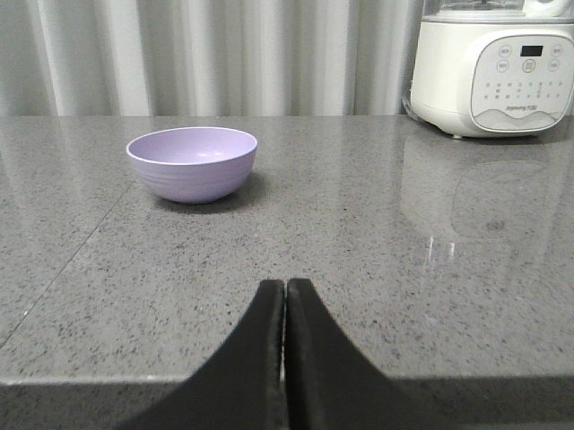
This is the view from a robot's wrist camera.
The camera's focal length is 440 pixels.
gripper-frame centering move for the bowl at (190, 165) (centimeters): left by 8.5, down by 4.4
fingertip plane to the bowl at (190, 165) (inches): 11.4
